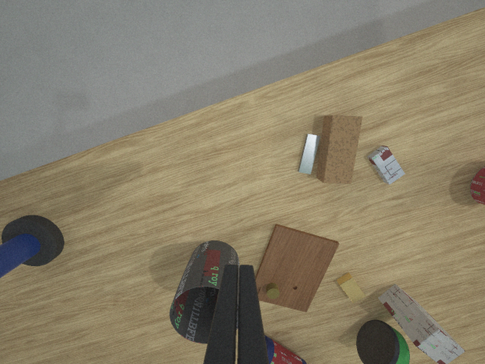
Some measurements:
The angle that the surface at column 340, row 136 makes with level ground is 0°.
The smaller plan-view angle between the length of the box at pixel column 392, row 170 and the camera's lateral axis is 50°.
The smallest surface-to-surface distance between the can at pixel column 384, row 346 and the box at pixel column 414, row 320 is 0.018 m.
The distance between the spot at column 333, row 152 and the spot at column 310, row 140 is 0.041 m.
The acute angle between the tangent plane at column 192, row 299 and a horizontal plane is 88°.
